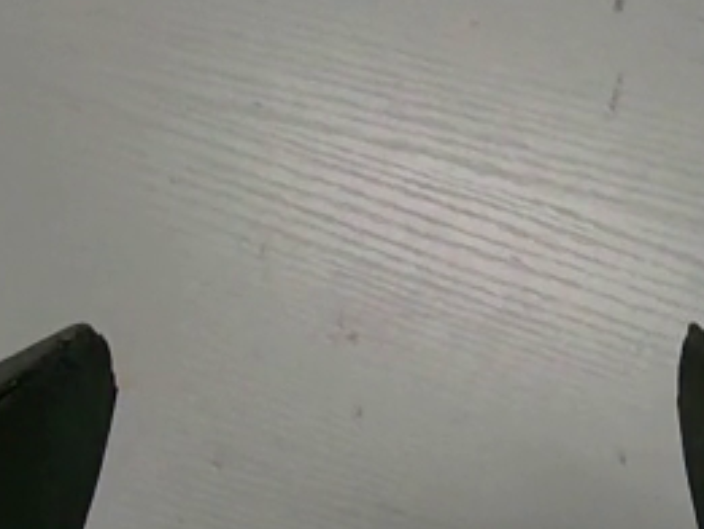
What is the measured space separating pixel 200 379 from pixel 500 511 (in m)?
0.10

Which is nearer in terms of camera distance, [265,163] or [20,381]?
[20,381]

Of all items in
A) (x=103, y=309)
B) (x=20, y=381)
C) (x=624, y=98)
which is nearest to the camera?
(x=20, y=381)

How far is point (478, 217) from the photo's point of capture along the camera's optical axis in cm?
33.4

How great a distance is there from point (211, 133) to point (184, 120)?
11mm

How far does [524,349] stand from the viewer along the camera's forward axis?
0.33 meters

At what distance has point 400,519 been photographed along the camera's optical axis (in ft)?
1.07

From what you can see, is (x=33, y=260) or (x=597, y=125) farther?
(x=33, y=260)

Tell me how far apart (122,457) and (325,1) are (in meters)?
0.16

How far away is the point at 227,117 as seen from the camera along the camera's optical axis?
35.4 cm

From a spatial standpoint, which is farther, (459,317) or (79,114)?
(79,114)

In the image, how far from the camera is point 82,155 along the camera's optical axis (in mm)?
363

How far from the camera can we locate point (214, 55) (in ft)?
1.17

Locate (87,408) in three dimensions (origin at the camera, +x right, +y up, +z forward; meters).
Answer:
(-0.035, -0.019, 0.145)

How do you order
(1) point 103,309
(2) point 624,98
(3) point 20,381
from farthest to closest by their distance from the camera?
(1) point 103,309 > (2) point 624,98 > (3) point 20,381

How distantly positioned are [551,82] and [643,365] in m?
0.09

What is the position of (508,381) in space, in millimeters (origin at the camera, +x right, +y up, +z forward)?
(49, -36, 326)

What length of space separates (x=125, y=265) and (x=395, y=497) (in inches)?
4.57

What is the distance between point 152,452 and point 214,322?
0.149 feet

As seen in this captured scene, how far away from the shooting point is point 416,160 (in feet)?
1.12

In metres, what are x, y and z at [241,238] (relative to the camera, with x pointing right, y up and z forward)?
(-0.035, 0.008, 0.348)

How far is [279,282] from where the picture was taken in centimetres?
34.4

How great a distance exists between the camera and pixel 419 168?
13.37 inches
